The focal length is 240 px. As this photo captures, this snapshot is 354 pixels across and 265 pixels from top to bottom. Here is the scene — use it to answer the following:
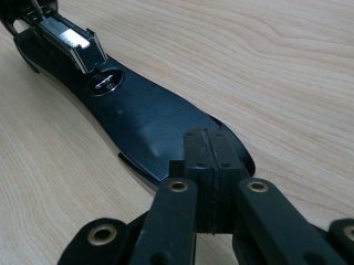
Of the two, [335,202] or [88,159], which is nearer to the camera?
[335,202]

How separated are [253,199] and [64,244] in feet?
0.334

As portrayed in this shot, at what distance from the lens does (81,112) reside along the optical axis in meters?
0.173

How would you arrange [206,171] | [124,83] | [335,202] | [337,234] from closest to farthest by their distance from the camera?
[337,234] < [206,171] < [335,202] < [124,83]

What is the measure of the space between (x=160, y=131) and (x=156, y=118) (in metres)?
0.011

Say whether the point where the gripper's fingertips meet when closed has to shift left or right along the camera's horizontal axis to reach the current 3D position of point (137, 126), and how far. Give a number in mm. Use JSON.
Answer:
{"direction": "left", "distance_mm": 34}

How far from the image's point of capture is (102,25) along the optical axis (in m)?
0.244

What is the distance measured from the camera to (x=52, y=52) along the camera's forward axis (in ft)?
0.610

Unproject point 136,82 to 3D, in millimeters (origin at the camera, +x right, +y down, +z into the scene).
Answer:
(-26, -33, 158)

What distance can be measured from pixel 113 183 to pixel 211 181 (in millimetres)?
76

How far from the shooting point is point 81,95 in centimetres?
16.1

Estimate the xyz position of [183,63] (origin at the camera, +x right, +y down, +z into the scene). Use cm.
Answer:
(0.5, -5.3, 18.5)

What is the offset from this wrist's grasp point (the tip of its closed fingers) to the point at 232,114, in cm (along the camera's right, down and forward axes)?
(2.3, -1.8, 3.6)

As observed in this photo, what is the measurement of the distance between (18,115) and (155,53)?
0.116 meters

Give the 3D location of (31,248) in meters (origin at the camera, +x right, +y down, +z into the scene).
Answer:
(-0.073, 0.058, 0.121)

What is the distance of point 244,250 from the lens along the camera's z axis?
2.53 inches

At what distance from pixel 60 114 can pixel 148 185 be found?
100mm

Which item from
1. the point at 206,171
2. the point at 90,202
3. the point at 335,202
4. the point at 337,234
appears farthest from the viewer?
the point at 90,202

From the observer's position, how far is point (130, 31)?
227mm

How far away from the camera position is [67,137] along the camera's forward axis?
0.161 metres

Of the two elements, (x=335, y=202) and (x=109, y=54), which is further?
(x=109, y=54)

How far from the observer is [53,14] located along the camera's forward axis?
17.7 cm

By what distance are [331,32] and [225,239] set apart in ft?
0.560

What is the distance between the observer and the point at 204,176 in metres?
0.075

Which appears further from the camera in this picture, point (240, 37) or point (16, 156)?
point (240, 37)

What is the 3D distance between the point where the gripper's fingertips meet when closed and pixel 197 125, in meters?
0.013

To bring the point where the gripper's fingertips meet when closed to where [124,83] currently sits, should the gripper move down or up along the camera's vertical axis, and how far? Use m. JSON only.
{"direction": "up", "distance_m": 0.039}
